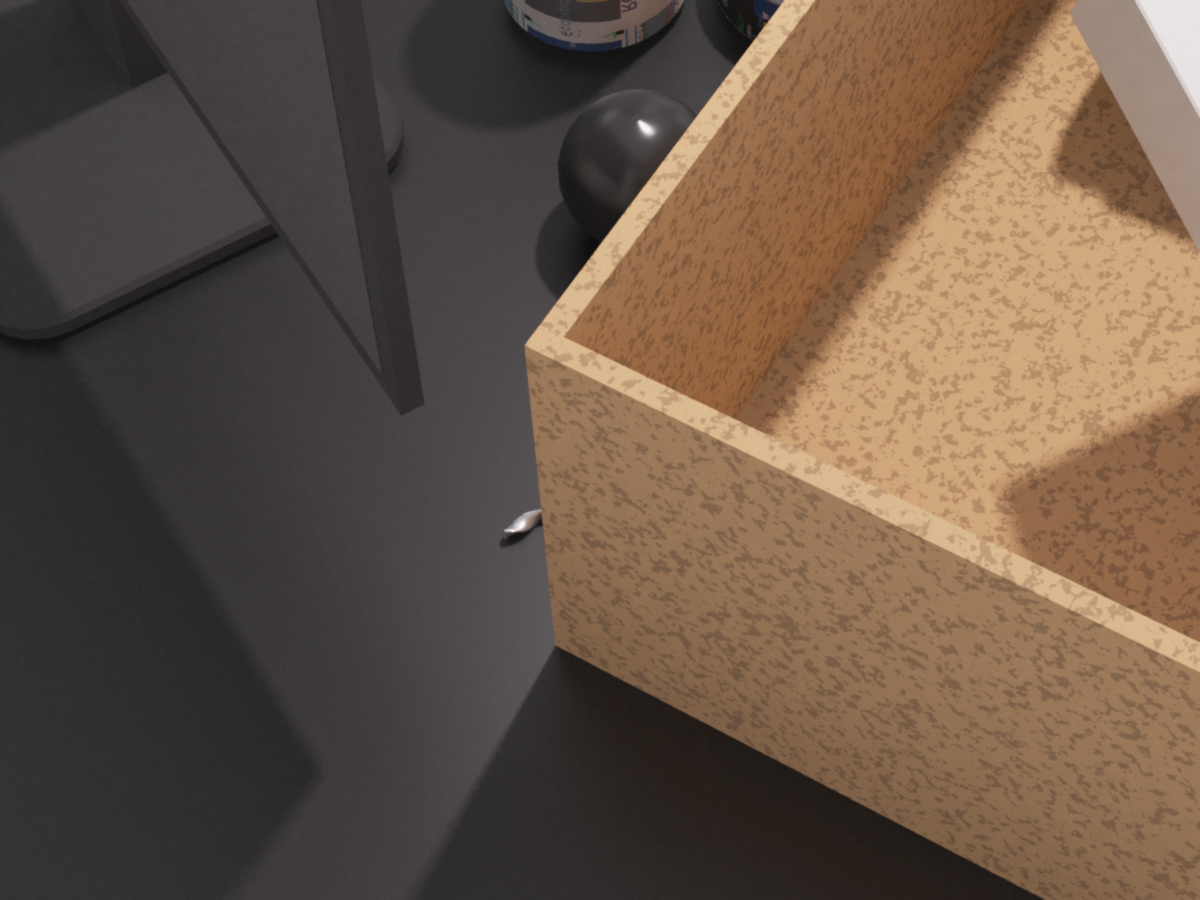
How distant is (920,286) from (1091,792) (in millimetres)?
251

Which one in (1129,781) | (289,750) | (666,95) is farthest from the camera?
(666,95)

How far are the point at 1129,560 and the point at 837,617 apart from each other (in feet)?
0.546

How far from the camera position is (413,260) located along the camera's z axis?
1.049m

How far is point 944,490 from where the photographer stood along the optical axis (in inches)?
38.70

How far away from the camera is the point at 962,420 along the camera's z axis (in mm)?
998

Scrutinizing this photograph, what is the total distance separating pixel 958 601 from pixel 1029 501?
19.3 cm

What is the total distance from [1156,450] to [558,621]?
0.213m

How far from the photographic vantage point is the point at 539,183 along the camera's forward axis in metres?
1.066

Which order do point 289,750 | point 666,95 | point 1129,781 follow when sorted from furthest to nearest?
point 666,95
point 289,750
point 1129,781

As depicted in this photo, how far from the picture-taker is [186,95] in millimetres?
947

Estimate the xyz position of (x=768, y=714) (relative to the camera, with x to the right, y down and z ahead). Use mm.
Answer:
(52, 82, 911)

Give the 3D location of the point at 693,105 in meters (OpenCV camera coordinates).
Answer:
(0.035, -0.127, 1.083)

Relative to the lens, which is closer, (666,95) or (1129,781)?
(1129,781)

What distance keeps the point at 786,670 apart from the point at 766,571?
5.2 cm

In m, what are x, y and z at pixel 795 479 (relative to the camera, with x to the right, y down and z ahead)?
(0.053, 0.008, 0.792)

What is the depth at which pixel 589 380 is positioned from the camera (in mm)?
812

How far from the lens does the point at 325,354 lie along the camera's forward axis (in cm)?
102.7

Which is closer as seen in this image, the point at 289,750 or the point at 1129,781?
the point at 1129,781

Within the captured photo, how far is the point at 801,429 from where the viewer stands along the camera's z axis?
0.999m

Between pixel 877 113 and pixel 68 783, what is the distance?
348mm

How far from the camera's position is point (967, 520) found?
3.203 ft
